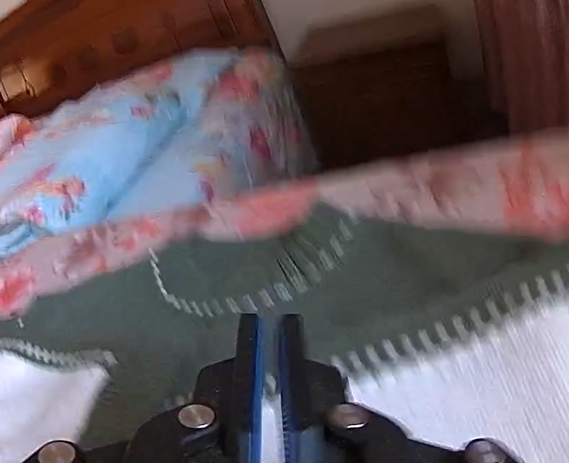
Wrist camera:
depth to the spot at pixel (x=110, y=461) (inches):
3
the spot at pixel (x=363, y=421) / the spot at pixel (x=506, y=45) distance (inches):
46
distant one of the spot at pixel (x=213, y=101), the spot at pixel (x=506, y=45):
spot at pixel (x=213, y=101)
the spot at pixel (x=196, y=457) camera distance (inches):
3
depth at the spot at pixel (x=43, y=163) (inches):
38
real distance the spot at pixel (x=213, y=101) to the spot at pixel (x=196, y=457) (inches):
48
